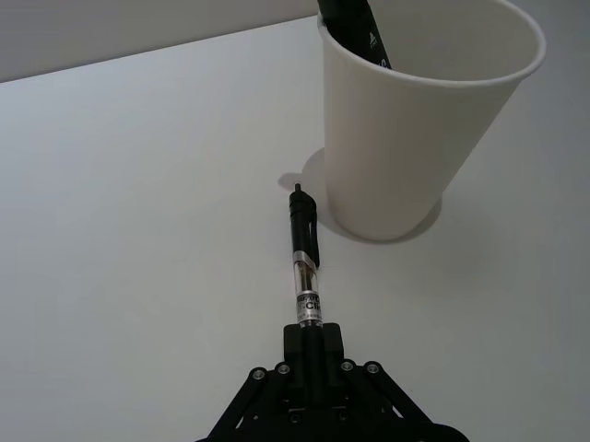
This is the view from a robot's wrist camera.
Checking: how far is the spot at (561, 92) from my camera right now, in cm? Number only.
32
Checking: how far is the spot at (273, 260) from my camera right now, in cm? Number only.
20
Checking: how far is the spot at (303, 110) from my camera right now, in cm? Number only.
28
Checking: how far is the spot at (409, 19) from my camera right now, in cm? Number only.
17
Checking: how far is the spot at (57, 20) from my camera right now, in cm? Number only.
29
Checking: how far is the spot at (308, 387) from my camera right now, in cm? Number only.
15
